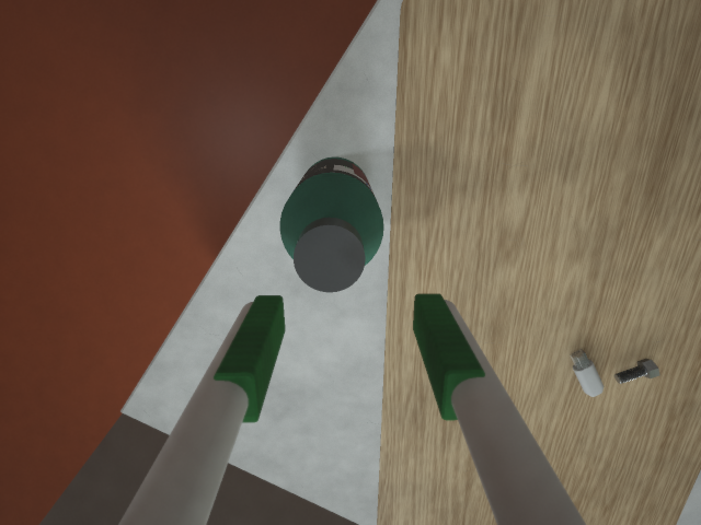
Is the plug @ column 586, row 373 at a shallower depth than the bottle @ column 332, row 240? Yes or no?
Answer:
No.
Which of the bolt @ column 639, row 371 and pixel column 107, row 43 is the camera farther from? Answer in a sentence.
Answer:
Of the bolt @ column 639, row 371 and pixel column 107, row 43, the more distant from the viewpoint is pixel column 107, row 43.
I'd like to know the distance between the plug @ column 586, row 373 and the bolt @ column 639, row 371. Round it. Answer in a sentence.
Answer:
The plug @ column 586, row 373 and the bolt @ column 639, row 371 are 5 cm apart.
What distance is there between the bottle @ column 332, row 240 and pixel column 22, row 517? Round it. Answer in a sentence.
Answer:
The actual distance between the bottle @ column 332, row 240 and pixel column 22, row 517 is close to 211 cm.
Range to pixel column 90, row 161? Round it. Answer in a sentence.
Answer:
Relative to the camera, pixel column 90, row 161 sits at a depth of 102 cm.
